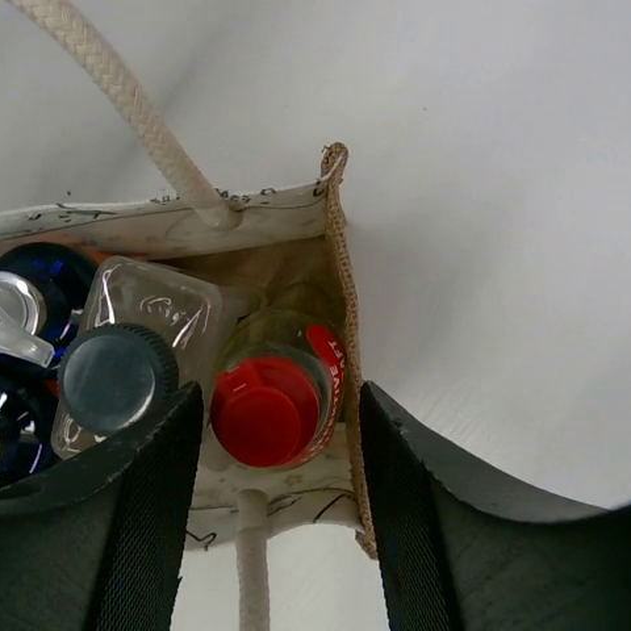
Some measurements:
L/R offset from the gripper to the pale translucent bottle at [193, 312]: 29 mm to the left
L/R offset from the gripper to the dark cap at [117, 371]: 48 mm to the left
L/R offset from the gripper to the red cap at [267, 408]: 2 mm to the left
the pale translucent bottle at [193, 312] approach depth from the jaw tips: 31 mm
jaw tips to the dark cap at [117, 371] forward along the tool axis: 7 mm
